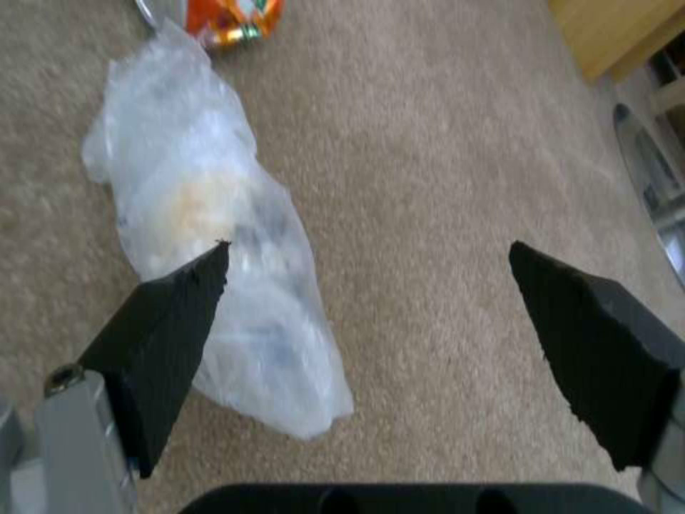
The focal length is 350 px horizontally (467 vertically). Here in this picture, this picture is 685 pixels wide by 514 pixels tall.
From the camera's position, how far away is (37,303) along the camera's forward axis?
157mm

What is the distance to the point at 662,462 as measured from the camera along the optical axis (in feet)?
0.24

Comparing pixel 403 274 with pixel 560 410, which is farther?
pixel 560 410

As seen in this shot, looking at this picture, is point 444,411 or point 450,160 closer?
point 444,411

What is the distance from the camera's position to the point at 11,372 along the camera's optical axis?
0.478ft

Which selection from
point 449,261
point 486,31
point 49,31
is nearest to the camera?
point 49,31

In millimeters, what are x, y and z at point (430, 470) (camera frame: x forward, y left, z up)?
(244, -62, -115)

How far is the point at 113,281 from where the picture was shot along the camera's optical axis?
6.92 inches

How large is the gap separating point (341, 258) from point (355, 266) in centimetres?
1.3

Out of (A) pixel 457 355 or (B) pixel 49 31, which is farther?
(A) pixel 457 355

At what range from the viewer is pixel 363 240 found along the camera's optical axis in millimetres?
278

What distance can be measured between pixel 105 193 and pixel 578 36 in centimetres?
104.8

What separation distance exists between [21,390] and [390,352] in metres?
0.20

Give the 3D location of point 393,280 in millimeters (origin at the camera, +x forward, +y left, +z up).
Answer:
(283, -41, -16)

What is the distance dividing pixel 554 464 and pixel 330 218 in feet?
0.89

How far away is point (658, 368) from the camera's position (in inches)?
2.84

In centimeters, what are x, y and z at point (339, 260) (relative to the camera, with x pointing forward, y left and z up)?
(25.8, 0.3, -0.4)

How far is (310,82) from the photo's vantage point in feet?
0.99

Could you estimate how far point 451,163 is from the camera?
38.7cm

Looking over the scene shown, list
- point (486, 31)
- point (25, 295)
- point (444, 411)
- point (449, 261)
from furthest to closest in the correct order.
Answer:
point (486, 31)
point (449, 261)
point (444, 411)
point (25, 295)

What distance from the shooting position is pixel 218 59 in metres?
0.25

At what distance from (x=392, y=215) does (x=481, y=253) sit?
120 mm

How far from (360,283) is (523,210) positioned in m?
0.29
